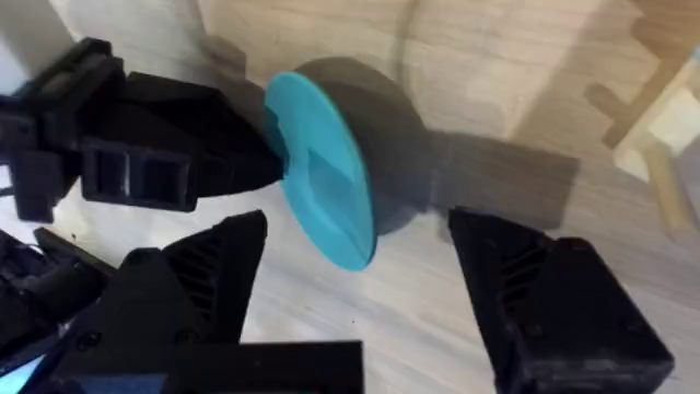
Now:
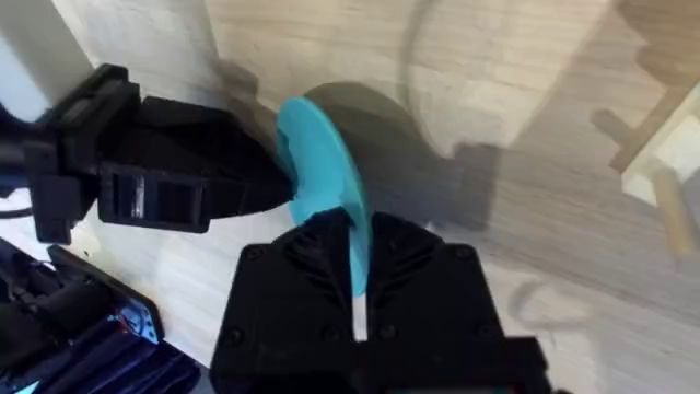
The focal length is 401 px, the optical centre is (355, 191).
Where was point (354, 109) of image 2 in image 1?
[345, 86]
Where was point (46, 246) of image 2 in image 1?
[32, 229]
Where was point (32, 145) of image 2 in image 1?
[9, 119]
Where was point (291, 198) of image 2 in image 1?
[281, 177]
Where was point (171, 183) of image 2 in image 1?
[156, 158]
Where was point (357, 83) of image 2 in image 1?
[347, 58]
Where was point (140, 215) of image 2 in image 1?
[125, 193]
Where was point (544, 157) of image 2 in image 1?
[536, 133]
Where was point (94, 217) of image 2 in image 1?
[78, 196]
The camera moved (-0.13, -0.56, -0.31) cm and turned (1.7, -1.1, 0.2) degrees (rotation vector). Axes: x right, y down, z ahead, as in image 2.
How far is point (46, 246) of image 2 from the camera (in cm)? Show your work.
Match in image 1: (32, 229)
Lens distortion: small
Without the rotation = (32, 229) rotated by (-1.7, 1.1, -0.2) degrees = (44, 241)
Disparity in y = 241 - 246 = -5 px, too small to triangulate
Estimated depth ~ 56.6 cm
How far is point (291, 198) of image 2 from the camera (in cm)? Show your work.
Match in image 1: (281, 177)
Lens distortion: small
Without the rotation = (281, 177) rotated by (-1.7, 1.1, -0.2) degrees = (289, 189)
Disparity in y = 189 - 198 = -9 px, too small to triangulate
Estimated depth ~ 26.2 cm
